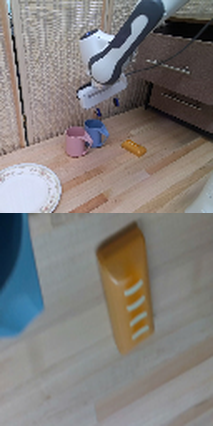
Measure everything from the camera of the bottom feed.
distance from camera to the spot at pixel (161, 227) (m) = 0.24
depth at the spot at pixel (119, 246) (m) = 0.22
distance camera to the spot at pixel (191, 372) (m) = 0.37
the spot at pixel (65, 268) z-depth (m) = 0.22
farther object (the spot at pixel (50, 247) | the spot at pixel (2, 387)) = spot at pixel (2, 387)
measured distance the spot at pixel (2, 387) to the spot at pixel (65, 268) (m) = 0.12
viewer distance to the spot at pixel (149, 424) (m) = 0.38
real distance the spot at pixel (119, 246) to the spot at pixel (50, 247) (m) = 0.06
